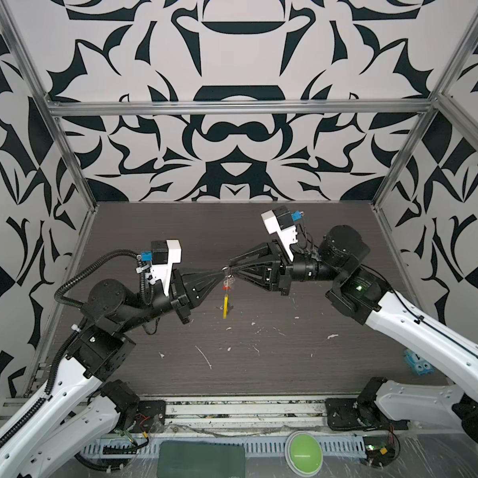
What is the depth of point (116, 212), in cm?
122.4
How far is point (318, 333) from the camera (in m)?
0.892
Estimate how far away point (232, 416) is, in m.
0.767
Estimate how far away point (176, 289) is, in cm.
51.0
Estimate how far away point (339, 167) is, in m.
1.166
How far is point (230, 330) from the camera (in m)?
0.898
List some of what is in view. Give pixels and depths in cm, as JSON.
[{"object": "white slotted cable duct", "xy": [338, 445], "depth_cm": 72.0}, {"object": "green round button", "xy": [303, 448], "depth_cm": 69.2}, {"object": "dark green pad", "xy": [177, 456], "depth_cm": 68.5}]
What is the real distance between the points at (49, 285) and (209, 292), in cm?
69.4
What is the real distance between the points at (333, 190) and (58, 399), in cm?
113.5
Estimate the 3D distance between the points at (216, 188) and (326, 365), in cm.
73.7
